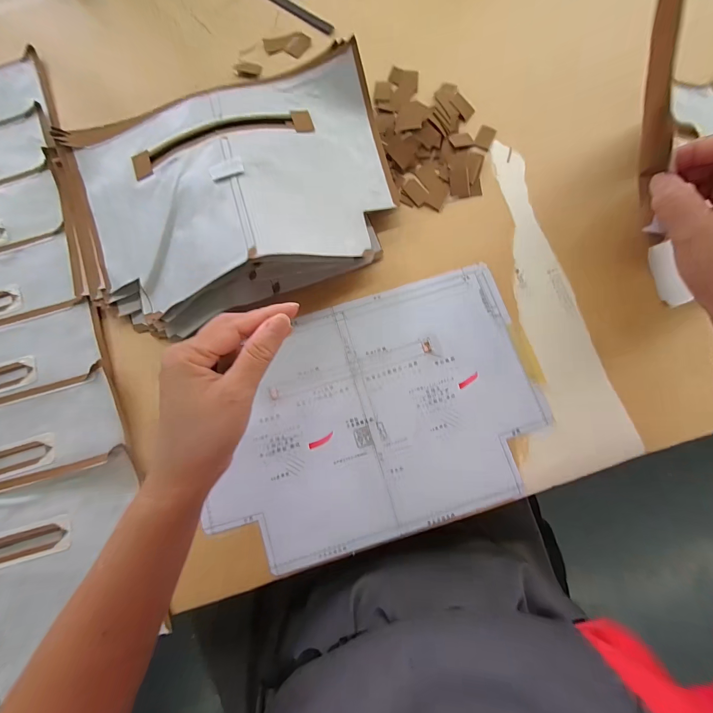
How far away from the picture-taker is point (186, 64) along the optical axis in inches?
17.57

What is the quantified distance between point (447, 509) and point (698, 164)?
1.131 feet

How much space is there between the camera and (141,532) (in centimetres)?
20.0

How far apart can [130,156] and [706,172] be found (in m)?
0.525

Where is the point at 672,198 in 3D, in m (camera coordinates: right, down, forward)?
(0.227, -0.113, 0.239)

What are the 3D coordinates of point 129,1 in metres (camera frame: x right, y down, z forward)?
(-0.303, -0.473, 0.443)

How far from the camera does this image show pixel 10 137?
0.415 m

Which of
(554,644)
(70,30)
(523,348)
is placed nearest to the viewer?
(554,644)

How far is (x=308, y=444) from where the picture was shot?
349mm

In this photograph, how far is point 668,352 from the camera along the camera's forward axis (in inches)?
13.53

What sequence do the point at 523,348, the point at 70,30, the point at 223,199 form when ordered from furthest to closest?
the point at 70,30 → the point at 523,348 → the point at 223,199

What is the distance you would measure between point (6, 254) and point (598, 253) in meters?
0.678

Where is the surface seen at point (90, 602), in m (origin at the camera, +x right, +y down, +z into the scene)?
(-0.161, 0.149, 0.202)

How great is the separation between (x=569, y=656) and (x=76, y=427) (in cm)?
46.8

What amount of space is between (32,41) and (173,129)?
0.262 meters

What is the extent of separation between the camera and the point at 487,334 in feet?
1.212

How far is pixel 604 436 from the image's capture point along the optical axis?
0.346 m

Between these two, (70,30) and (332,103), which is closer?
(332,103)

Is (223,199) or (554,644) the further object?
(223,199)

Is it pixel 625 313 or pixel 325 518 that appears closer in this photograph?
pixel 325 518

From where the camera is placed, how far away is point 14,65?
16.47 inches

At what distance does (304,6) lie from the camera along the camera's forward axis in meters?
0.441

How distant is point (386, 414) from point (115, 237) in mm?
352
